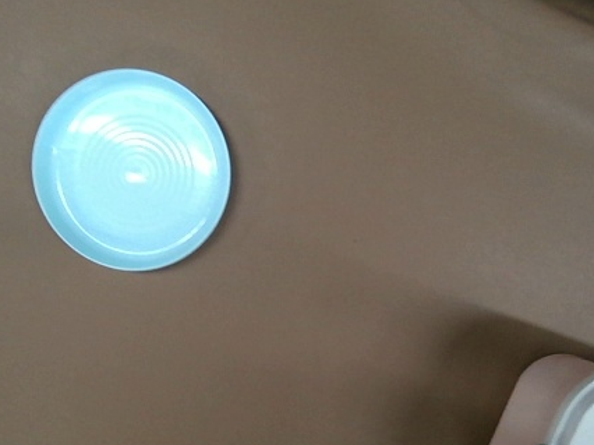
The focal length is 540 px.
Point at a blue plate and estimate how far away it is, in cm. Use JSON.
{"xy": [131, 168], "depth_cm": 51.5}
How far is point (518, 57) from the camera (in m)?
0.51
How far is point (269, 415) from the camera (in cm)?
55.8
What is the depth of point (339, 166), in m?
0.52
